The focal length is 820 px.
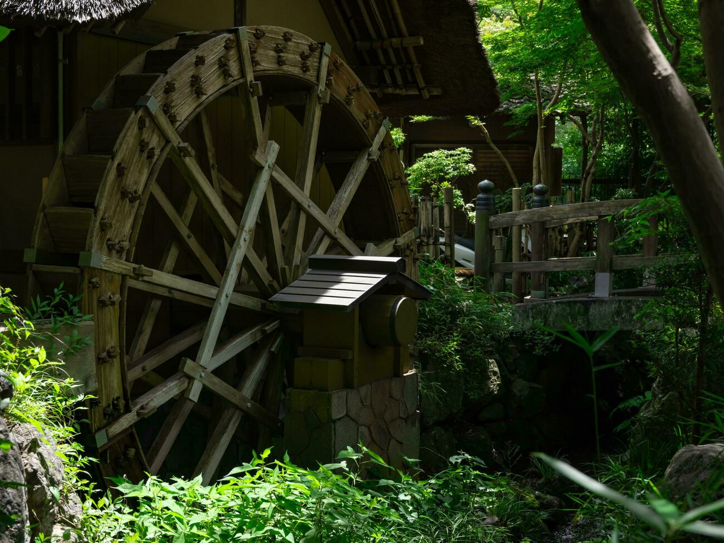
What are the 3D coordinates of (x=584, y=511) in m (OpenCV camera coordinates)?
(0.98, 1.06, 3.64)

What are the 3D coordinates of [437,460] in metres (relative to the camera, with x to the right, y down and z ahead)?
(0.66, 1.65, 7.17)

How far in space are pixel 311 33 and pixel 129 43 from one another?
213 cm

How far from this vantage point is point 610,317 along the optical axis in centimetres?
819

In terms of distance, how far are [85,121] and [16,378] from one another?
231 centimetres

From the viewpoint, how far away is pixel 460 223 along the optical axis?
53.8 ft

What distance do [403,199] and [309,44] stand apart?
5.81 feet

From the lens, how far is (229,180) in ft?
21.4

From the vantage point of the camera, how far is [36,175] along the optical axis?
520 cm

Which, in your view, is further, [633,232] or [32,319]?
[633,232]

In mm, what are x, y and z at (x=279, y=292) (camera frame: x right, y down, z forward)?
(-538, 139, 5319)

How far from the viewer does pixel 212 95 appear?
515 cm

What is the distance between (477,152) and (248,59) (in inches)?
425

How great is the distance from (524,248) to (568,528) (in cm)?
451

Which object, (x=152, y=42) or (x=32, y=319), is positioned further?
(x=152, y=42)

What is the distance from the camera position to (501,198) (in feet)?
47.7

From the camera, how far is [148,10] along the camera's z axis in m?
5.33

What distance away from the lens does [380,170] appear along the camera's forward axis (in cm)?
695

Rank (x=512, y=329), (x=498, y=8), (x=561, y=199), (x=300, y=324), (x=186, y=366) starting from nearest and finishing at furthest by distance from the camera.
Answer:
(x=186, y=366) → (x=300, y=324) → (x=512, y=329) → (x=561, y=199) → (x=498, y=8)

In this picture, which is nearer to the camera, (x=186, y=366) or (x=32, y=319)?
(x=32, y=319)

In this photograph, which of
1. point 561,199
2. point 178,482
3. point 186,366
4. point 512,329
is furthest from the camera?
point 561,199

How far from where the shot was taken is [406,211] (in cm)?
720

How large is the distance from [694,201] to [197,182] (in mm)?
3612
